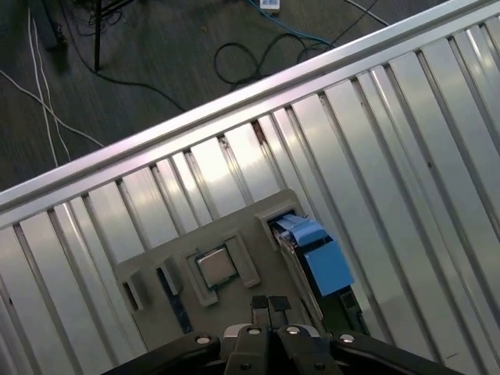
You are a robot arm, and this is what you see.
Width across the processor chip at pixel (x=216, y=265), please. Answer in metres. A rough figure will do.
The processor chip at pixel (x=216, y=265): about 0.03 metres.
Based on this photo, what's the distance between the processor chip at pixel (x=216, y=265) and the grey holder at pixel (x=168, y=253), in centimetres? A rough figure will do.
It's about 5 centimetres.
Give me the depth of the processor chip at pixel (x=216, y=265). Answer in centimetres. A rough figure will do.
Maybe 31 centimetres.
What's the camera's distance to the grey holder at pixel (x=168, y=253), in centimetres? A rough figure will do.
Looks like 32 centimetres.
